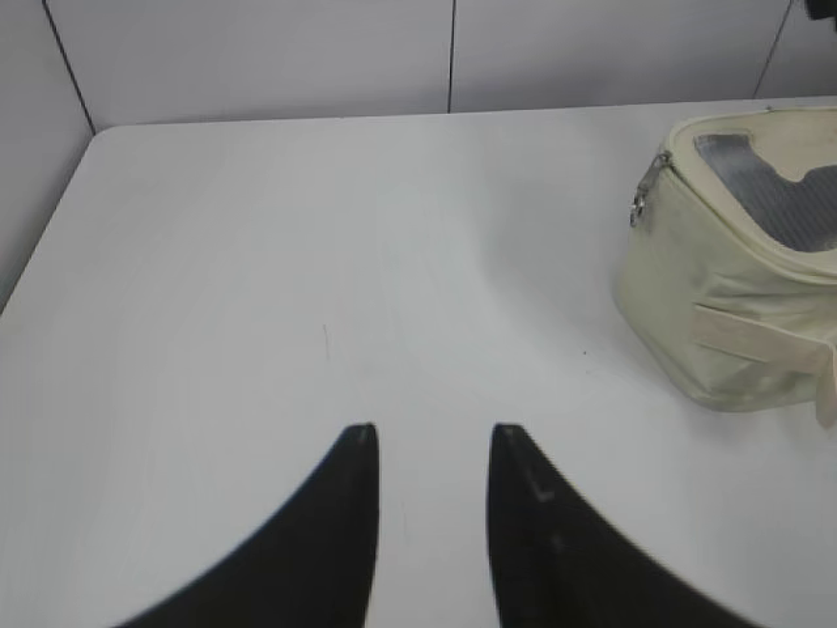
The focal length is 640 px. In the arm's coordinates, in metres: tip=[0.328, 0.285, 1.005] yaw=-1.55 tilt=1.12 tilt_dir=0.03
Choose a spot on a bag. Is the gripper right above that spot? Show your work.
Bag: pixel (725, 287)
Where the gripper would land: below the image
Offset right in the image ≈ 0.170 m
Offset up in the image ≈ 0.204 m
Image right, in the arm's axes = (cos(yaw), sin(yaw)) = (cos(-1.55), sin(-1.55)) = (0.021, -1.000)
Image up, in the arm's axes = (-sin(yaw), cos(yaw)) = (1.000, 0.021)
Move = offset right · image right + offset up · image up = 0.170 · (0.021, -1.000) + 0.204 · (1.000, 0.021) = (0.208, -0.166) m
Goal = tip + move = (0.328, 0.285) + (0.208, -0.166) = (0.536, 0.119) m
Distance to move = √(0.208² + (-0.166)²) = 0.266 m
Lined up (within 0.02 m)? 0.266 ≥ 0.02, so no
